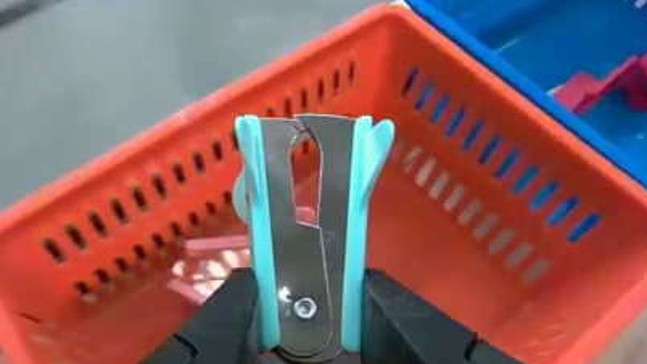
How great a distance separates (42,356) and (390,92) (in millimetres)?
139

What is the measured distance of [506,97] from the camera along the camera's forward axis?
6.27 inches

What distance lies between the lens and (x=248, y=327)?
3.06 inches

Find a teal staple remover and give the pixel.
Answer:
[306,194]

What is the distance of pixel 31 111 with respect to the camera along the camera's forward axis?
3.336 ft

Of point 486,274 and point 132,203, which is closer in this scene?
point 132,203

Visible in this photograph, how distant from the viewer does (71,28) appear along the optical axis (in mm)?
1162

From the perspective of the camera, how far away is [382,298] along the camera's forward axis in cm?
9.1

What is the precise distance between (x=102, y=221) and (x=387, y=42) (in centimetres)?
10.8

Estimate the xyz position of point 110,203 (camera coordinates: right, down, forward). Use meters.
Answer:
(-0.060, 0.006, 0.141)

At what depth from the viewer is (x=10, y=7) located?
1185mm

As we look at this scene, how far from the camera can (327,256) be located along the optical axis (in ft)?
0.33

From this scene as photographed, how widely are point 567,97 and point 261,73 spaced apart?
0.421ft

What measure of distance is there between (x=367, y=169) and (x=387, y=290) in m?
0.03

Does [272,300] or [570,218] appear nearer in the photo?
[272,300]

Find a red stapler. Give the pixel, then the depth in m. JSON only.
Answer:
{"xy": [644, 73], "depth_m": 0.229}

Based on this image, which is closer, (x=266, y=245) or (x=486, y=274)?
(x=266, y=245)

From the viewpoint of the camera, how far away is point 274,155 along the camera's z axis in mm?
111

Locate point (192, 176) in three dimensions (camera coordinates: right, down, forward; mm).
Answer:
(-41, -2, 158)

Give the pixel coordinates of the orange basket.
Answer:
[227, 226]
